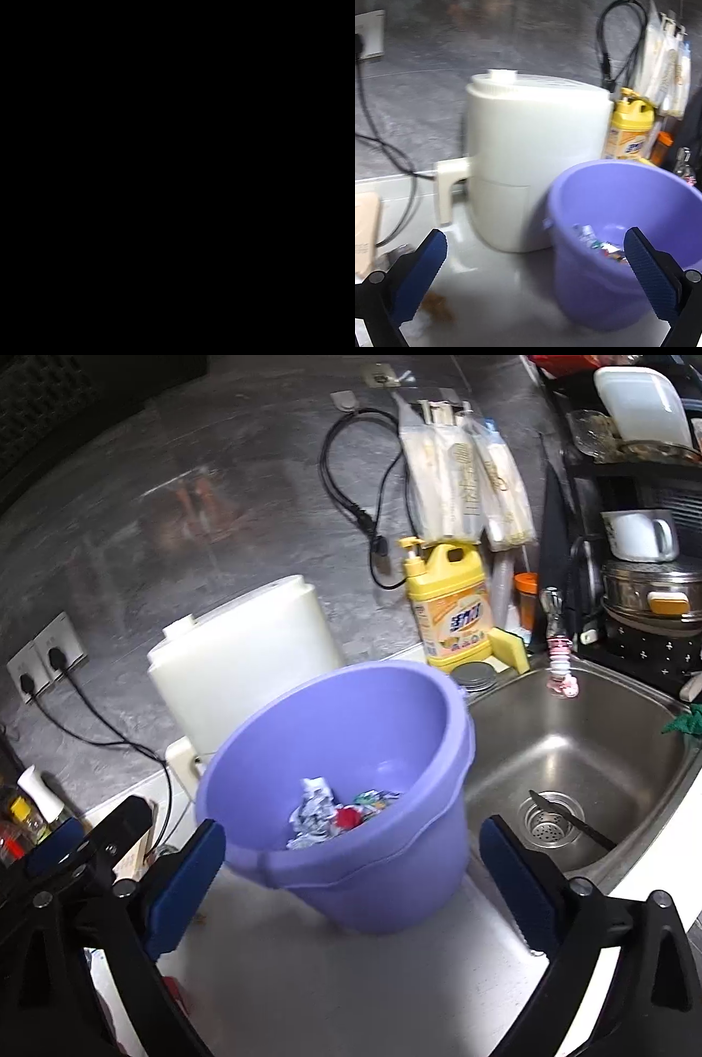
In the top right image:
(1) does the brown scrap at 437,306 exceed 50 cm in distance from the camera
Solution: nope
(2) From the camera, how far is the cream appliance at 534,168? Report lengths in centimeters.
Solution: 26.9 cm
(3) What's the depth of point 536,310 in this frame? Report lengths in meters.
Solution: 0.261 m
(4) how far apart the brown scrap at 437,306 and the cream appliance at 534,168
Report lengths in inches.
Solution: 8.4 in
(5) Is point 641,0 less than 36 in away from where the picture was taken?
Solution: yep
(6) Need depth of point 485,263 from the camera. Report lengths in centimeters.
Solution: 32.6 cm
